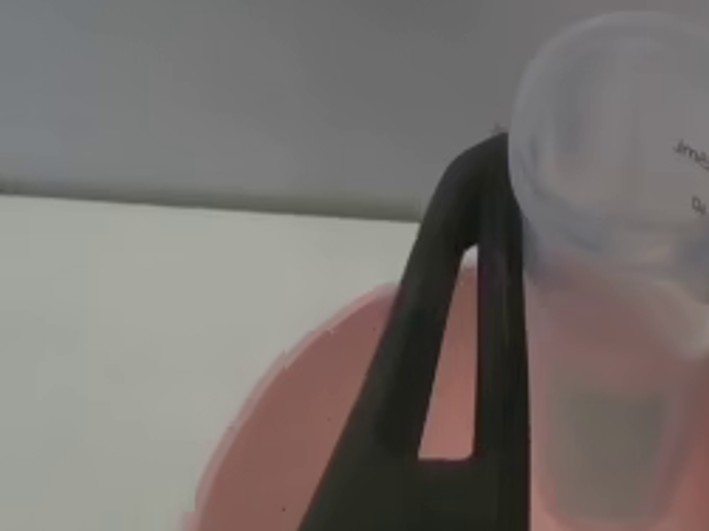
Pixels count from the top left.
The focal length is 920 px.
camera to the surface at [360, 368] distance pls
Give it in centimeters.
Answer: roughly 24.1 centimeters
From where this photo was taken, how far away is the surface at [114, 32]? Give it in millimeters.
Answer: roughly 300 millimeters
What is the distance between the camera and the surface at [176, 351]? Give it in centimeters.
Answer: roughly 32.6 centimeters
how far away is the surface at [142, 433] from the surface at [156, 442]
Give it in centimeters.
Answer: roughly 0.6 centimeters
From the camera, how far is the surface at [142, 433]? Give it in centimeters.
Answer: roughly 31.0 centimeters
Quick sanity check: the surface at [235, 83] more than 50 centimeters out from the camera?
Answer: no
